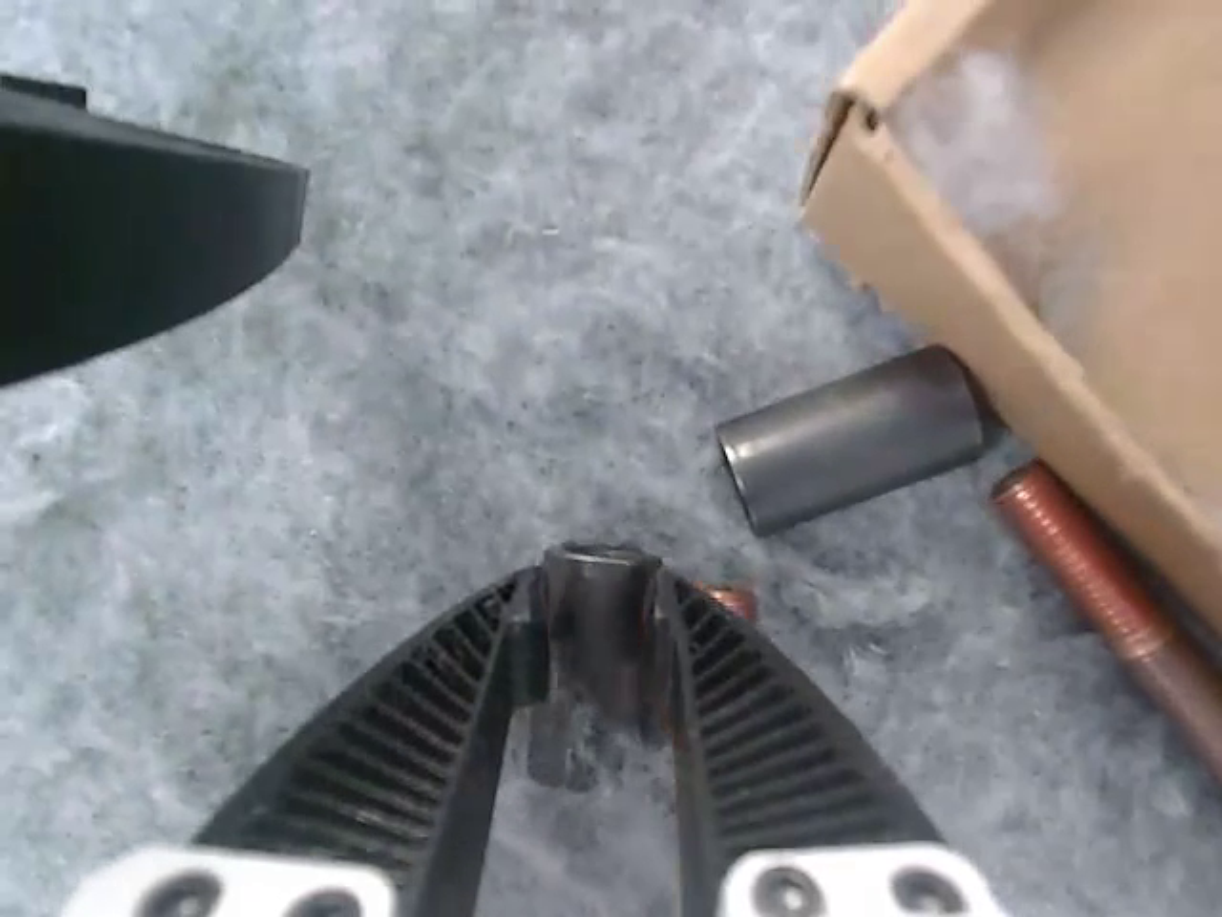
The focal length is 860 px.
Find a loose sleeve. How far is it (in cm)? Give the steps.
Pixel: (858, 440)
Edge pixels: (840, 381), (882, 494)
Apparent size = √((882 − 840)² + (494 − 381)²) = 121 px
Real size ≈ 1.8 cm
Distance from the camera = focal length × real size / apparent size = 860 × 1.8 / 121 = 12.8 cm
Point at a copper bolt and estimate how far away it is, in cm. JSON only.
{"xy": [1117, 616], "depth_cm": 12.5}
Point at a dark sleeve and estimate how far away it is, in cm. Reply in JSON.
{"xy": [602, 619], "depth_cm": 12.1}
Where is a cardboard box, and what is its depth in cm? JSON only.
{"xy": [898, 218], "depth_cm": 10.5}
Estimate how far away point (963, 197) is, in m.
0.14
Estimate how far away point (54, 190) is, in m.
0.07
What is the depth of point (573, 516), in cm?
14.4
